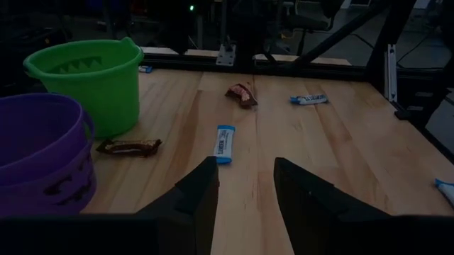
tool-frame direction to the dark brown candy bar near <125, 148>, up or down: down
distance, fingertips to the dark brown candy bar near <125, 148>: 0.316 m
